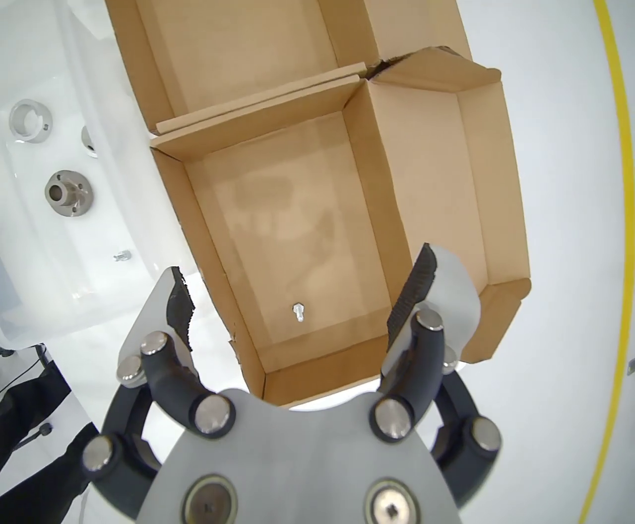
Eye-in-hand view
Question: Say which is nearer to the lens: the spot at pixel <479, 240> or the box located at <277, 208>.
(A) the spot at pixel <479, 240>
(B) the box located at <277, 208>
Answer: (B)

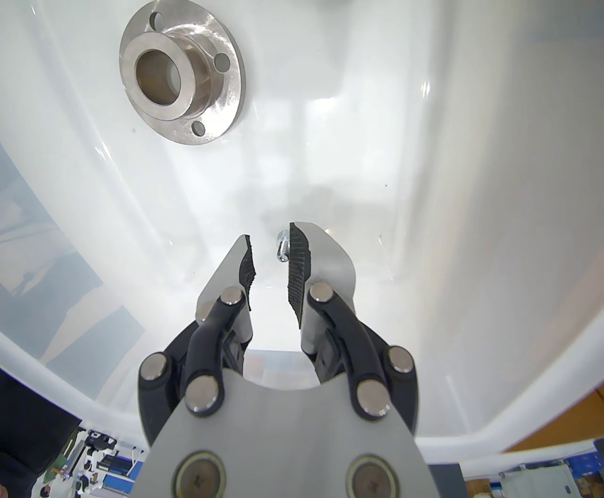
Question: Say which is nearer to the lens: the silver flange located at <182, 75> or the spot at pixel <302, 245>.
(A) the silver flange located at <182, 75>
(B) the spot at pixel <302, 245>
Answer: (A)

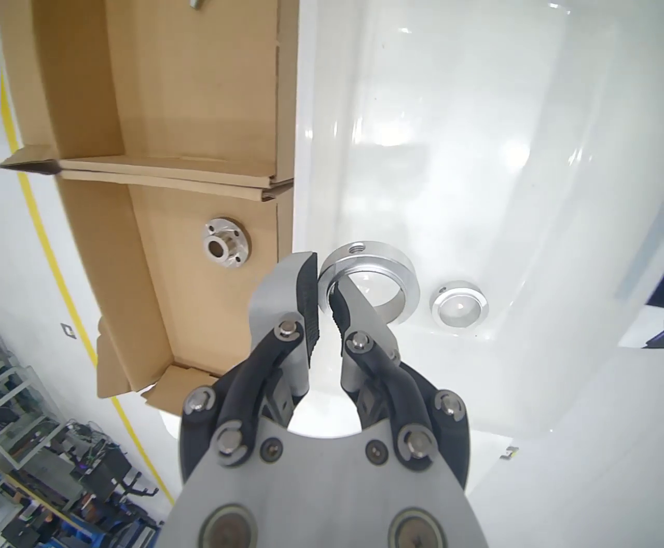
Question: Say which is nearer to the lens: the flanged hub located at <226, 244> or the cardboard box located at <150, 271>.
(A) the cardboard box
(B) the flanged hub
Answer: (B)

